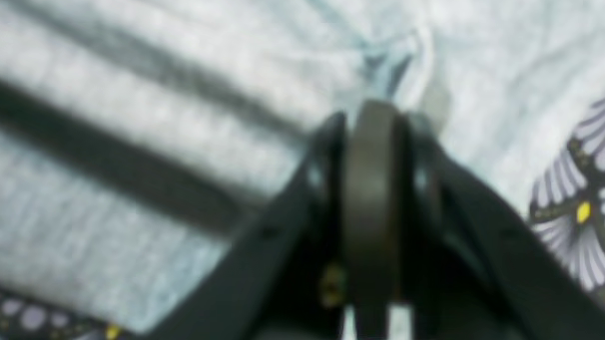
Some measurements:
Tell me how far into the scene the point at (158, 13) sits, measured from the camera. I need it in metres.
0.137 metres
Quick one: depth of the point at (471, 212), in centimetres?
8.4 centimetres
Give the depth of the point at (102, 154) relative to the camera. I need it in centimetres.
14.2 centimetres
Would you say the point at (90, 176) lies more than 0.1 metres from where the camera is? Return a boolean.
true
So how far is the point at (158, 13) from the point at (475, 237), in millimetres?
95 millimetres
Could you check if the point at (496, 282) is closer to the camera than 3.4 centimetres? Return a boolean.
false
